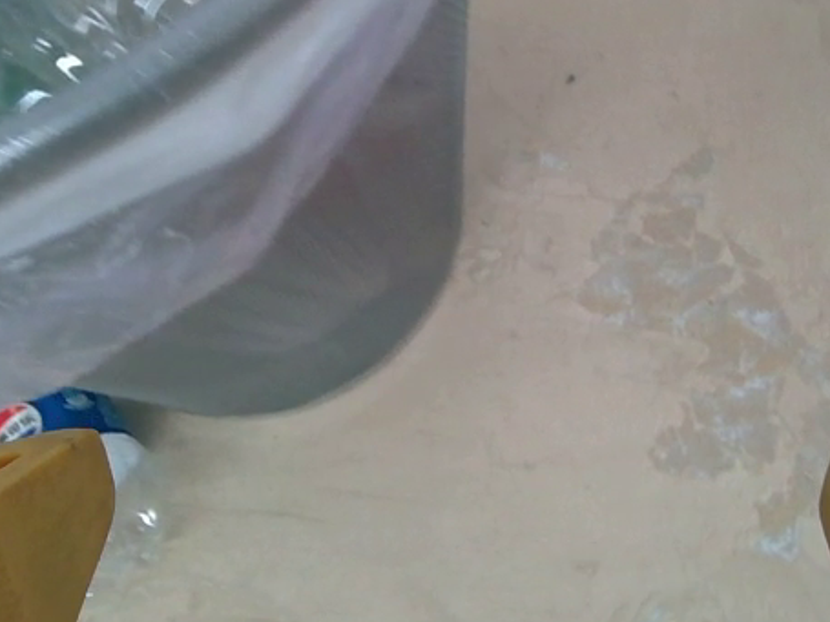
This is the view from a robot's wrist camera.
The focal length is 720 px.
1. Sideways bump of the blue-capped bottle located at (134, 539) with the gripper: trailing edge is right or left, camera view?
right
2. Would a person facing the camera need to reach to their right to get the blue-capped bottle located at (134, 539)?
yes
